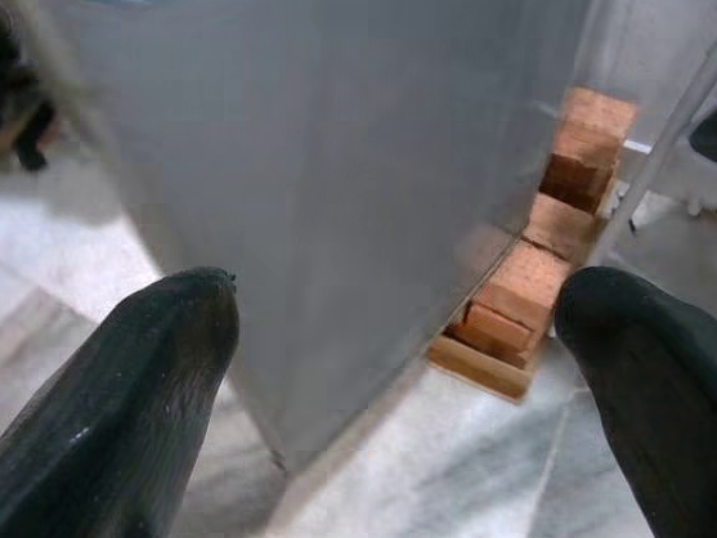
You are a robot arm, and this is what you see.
Now find how far the spot at <588, 201> is from the spot at <10, 319>. (in mm) Tell me briefly.
~1021 millimetres
Now determine: the spot at <630, 366> or the spot at <10, 319>, which is farther from the camera? Tell me briefly.
The spot at <10, 319> is more distant.
How far away from the viewer does the spot at <175, 286> sit? (in mm) Tell me briefly.
Its depth is about 85 millimetres.
Depth to the spot at <588, 201>, please. (in mm) Tell me briefly.
The depth is 860 millimetres.
Tell me how far into the scene the spot at <464, 314> sits, measured from the camera. (in mm) Tell me briefly.
The depth is 778 millimetres.
